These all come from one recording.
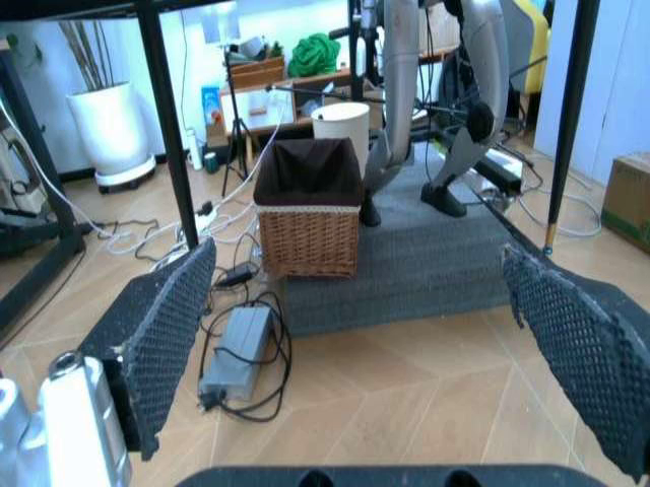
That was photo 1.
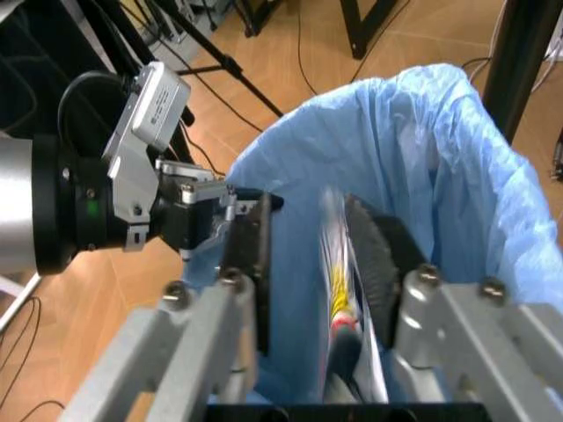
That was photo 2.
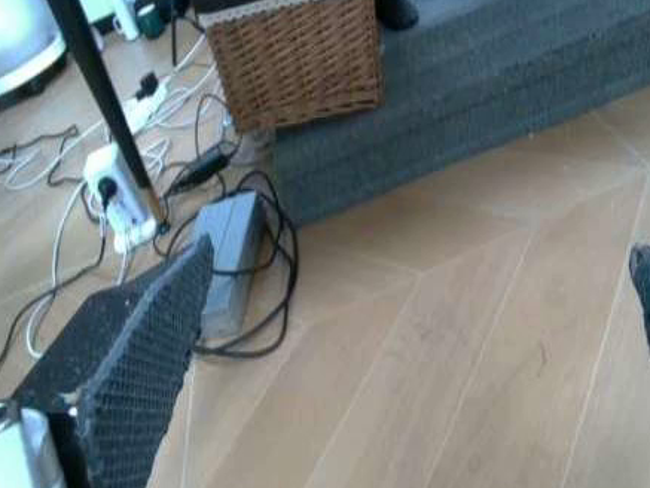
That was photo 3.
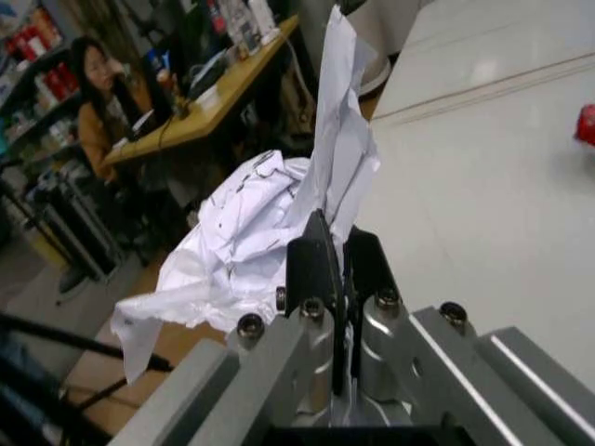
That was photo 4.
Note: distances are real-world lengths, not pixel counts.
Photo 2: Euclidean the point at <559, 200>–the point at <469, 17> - 0.7 metres
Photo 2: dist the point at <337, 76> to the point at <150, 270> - 1.2 metres
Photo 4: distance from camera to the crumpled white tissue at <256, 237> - 0.2 metres
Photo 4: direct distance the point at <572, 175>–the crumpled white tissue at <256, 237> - 0.3 metres
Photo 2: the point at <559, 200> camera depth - 0.8 metres
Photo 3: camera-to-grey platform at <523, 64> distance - 0.8 metres
